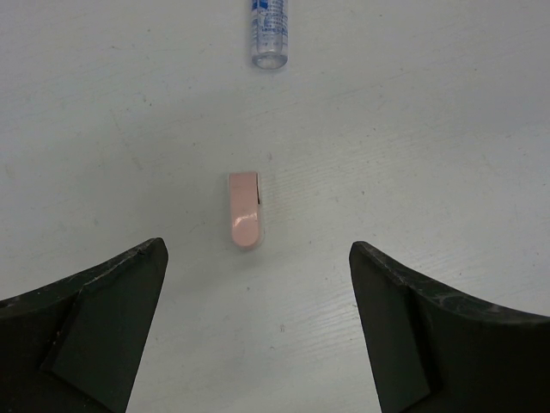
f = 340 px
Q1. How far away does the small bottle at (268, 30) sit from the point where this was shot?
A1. It's about 28.9cm away.

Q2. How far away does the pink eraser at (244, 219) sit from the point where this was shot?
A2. It's about 26.3cm away.

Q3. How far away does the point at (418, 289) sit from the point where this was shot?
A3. It's about 8.9cm away.

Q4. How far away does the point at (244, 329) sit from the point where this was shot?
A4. It's about 29.5cm away.

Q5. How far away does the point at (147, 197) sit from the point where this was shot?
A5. It's about 30.5cm away.

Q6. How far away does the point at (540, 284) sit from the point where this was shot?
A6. It's about 29.2cm away.

